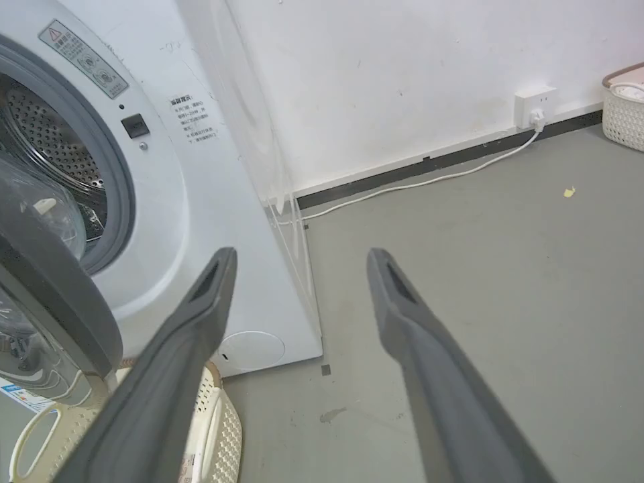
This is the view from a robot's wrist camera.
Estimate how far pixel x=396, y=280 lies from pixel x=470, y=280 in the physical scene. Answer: about 63.9 cm
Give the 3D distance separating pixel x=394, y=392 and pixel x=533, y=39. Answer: about 89.2 cm
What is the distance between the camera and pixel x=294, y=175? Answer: about 94.8 cm
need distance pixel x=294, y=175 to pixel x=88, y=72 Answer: about 67.1 cm
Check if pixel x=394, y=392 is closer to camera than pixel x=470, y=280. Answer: yes
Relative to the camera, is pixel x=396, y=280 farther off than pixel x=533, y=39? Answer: no
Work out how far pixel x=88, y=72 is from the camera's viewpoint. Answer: about 29.3 cm
